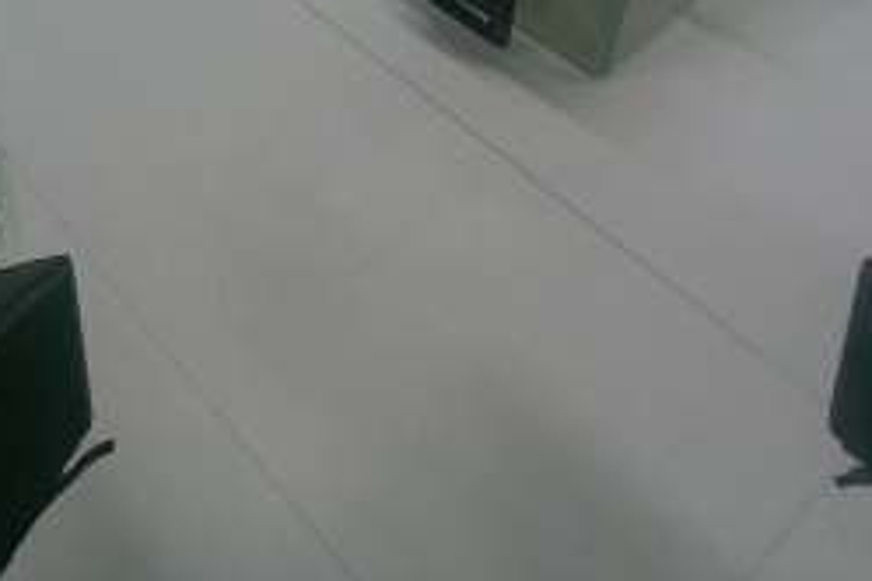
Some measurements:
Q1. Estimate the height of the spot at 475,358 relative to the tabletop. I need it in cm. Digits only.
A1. 0.0

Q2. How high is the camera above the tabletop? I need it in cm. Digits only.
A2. 16.1

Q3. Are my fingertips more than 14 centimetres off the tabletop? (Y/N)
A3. N

